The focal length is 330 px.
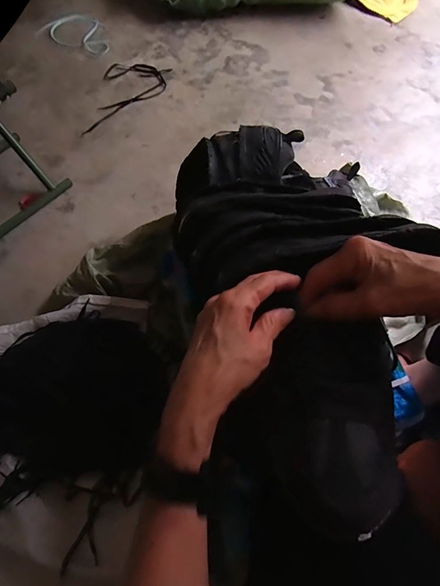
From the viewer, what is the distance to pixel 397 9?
4.236 feet

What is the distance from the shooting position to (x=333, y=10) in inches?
50.87

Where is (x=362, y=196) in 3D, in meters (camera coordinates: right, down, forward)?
(0.360, -0.242, 0.842)

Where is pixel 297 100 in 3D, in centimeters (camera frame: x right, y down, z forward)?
(25.2, -62.6, 108.5)

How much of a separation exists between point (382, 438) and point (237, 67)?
124.9 centimetres

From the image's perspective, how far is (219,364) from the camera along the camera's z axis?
0.236 m

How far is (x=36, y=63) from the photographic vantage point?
115.9cm

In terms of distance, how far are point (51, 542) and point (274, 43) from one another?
1.523 m

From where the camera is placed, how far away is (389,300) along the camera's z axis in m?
0.254

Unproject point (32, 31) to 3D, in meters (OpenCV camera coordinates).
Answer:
(-0.671, -0.940, 1.198)

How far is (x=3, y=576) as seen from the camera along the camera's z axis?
0.572m

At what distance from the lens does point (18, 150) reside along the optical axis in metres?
0.852

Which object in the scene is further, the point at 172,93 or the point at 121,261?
the point at 172,93

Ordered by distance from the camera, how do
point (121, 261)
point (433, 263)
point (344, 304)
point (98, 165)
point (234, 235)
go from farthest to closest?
point (98, 165)
point (121, 261)
point (234, 235)
point (344, 304)
point (433, 263)

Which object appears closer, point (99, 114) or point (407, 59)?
point (99, 114)

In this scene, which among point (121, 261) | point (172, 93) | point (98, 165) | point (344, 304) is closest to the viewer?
point (344, 304)

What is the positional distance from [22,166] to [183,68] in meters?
0.635

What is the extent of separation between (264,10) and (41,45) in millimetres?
813

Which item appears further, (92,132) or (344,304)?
(92,132)

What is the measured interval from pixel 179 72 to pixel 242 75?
0.715 feet

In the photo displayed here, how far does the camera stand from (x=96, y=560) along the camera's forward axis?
54.9 cm

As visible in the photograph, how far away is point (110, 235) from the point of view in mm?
884

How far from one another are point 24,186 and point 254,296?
93.3cm
